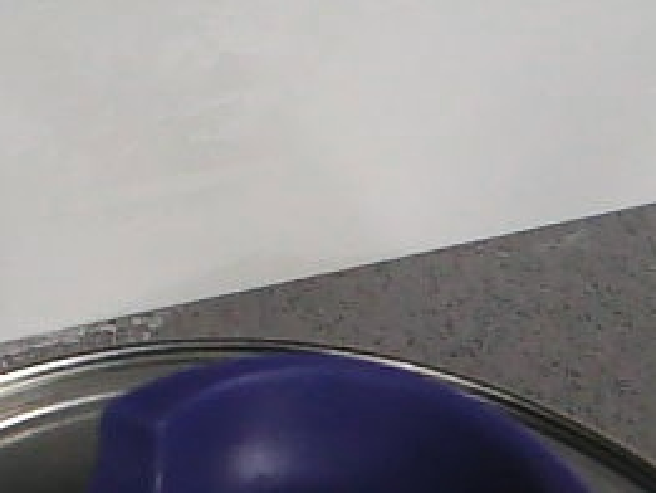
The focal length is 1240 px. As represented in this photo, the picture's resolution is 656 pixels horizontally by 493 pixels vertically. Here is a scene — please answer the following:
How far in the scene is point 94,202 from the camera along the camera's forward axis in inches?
15.44

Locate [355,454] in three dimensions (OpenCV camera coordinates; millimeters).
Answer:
(3, 22, 133)

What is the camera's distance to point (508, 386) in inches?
16.68

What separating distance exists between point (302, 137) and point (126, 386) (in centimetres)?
22.6

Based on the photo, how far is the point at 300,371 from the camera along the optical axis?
0.14 m

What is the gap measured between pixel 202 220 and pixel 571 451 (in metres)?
0.24

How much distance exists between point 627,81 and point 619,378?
119mm

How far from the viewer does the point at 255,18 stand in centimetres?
38.7

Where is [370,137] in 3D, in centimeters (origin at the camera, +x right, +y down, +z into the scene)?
(1.5, -3.8, 43.4)

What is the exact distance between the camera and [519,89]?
1.499ft

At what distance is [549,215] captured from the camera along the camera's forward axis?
1.657 ft

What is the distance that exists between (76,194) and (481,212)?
169 mm

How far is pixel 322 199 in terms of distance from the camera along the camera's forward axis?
0.44 metres

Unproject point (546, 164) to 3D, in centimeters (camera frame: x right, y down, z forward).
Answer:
(8.5, -3.2, 48.7)

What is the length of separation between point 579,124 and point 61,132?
20.8cm

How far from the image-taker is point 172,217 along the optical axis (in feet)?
1.34

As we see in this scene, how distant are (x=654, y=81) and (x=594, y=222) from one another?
0.06 m

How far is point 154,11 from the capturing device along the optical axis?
0.37 meters
